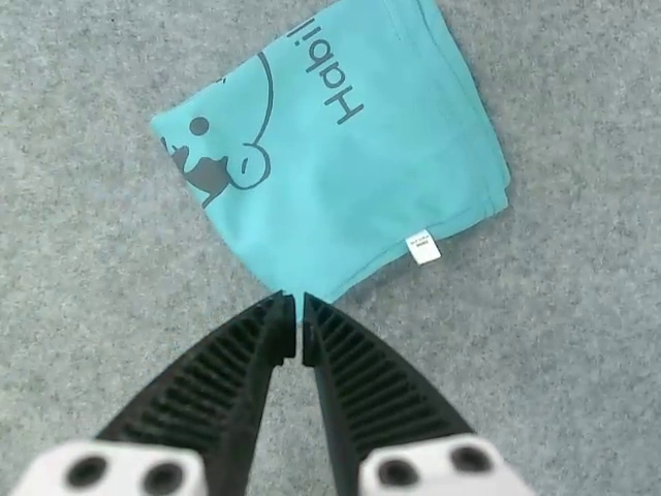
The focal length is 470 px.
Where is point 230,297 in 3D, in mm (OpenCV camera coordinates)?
(-57, 33, 284)

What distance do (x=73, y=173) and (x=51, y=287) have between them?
2.71 inches

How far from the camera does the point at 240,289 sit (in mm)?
285

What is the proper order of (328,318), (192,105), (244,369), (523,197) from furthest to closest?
1. (523,197)
2. (192,105)
3. (328,318)
4. (244,369)

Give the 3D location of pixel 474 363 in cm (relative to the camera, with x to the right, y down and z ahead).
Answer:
(9.3, 7.6, 29.5)

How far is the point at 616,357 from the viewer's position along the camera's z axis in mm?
301

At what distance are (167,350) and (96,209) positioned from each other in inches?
3.70

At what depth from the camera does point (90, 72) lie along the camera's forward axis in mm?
278

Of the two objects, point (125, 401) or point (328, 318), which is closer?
point (328, 318)

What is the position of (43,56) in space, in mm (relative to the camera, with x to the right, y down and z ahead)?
(-165, -109, 276)

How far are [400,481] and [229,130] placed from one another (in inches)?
8.86

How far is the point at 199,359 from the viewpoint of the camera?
103 mm

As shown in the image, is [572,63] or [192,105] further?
[572,63]

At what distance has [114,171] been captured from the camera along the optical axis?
0.916ft

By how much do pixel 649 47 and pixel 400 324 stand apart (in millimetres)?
238

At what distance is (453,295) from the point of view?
0.294 m

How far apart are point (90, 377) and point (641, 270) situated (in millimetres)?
348

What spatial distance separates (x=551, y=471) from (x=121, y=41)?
1.229 ft

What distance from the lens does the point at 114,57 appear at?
0.914 feet

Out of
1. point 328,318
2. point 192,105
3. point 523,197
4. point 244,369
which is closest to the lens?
point 244,369

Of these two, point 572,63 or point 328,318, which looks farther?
point 572,63

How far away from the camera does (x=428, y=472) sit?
72mm

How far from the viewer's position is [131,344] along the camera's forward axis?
28.1 centimetres
